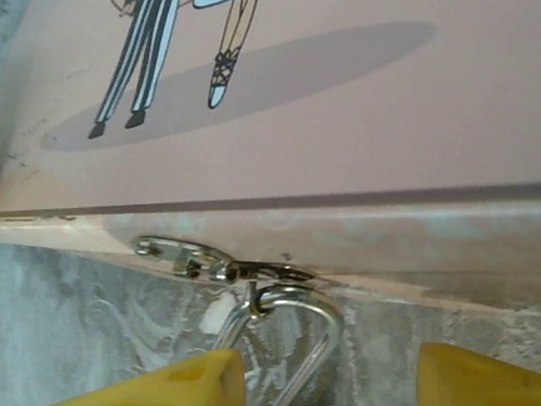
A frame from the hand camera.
Does shifting the gripper leftward increase its distance from the silvery hasp?
1. Yes
2. No
2
In comparison to the pale scrap, how is the silvery hasp placed relative to the camera: farther or closer?
1. farther
2. closer
2
Tell me: which way should the gripper move sideways to line up with the pale scrap, left or right?
1. right
2. left
2
